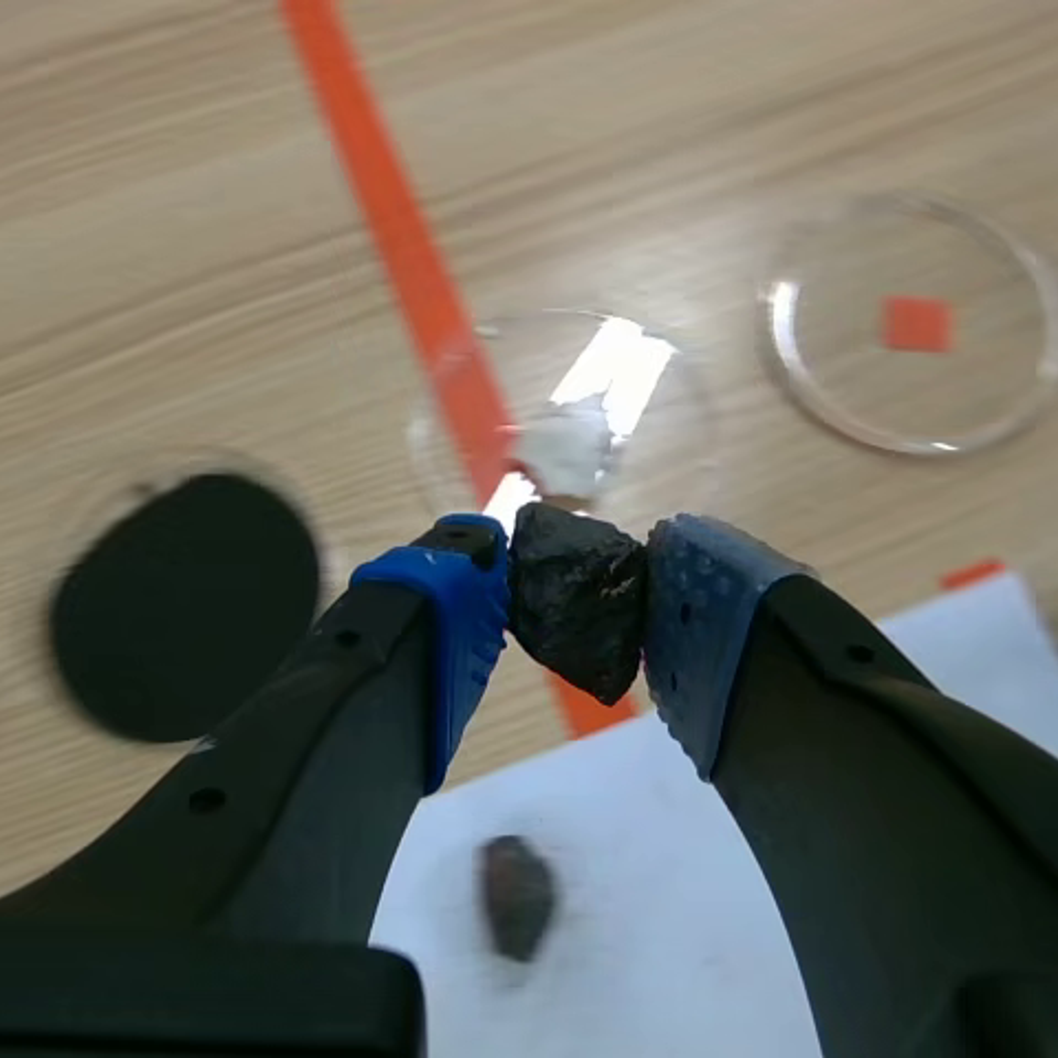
(1) Find the distance between the white paper sheet located at (664,959) and the petri dish located at (915,320). Use inches. Just the number.
Solution: 8.2
(2) Edge to edge, how wide is the petri dish located at (915,320)? Use inches. Just the number.
Solution: 3.7
(3) Nearer to camera: the petri dish located at (915,320), or the white paper sheet located at (664,959)?
Solution: white paper sheet
